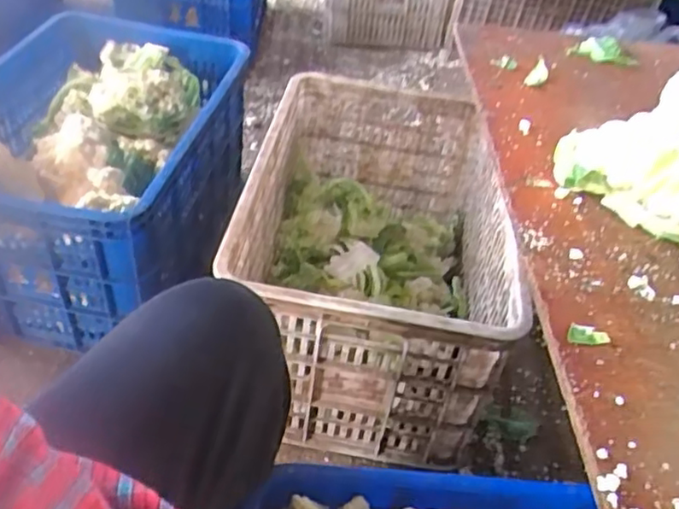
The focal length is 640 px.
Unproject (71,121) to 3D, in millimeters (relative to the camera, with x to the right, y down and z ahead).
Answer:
(-396, -196, 938)

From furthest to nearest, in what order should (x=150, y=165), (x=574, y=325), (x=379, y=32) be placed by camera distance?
1. (x=379, y=32)
2. (x=150, y=165)
3. (x=574, y=325)

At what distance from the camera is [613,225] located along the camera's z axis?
730 millimetres

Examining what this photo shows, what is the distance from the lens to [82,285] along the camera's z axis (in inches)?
33.55

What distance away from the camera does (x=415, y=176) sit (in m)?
1.177

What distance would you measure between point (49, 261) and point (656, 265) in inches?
28.96

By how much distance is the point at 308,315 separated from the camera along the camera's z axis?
70.4cm

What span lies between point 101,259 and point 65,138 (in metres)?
0.231

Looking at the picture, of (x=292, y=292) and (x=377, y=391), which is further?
(x=377, y=391)

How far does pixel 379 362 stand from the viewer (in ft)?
2.508

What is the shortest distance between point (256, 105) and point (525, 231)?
0.984 metres

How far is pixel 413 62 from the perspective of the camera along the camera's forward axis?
5.856 feet

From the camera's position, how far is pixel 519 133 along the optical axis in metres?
0.881

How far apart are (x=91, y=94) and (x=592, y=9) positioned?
126.4 centimetres

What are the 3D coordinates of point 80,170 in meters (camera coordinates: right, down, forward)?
(-0.367, -0.119, 0.902)

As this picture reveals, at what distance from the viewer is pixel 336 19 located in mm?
1715

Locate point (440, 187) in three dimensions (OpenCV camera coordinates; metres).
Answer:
(0.186, -0.124, 1.191)

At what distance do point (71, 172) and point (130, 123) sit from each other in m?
0.140

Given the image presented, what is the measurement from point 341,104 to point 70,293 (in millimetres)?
531

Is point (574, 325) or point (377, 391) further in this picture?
point (377, 391)

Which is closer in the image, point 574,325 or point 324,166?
point 574,325

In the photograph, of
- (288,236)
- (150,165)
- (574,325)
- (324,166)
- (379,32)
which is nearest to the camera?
(574,325)

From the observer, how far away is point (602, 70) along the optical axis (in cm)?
103.2
